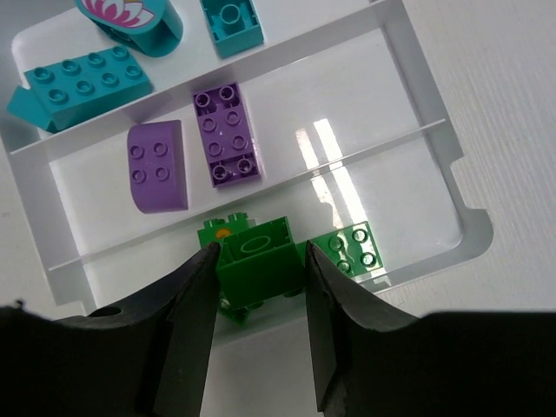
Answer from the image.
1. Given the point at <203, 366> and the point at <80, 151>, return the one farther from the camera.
the point at <80, 151>
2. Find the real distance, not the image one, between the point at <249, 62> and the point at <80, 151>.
14.0cm
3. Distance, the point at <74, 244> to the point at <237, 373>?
14.9cm
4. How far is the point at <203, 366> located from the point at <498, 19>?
27.3cm
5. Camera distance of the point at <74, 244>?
24.4cm
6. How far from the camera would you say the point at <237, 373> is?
23.5cm
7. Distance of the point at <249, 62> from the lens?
21.4cm
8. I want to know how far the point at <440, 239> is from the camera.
22.3cm
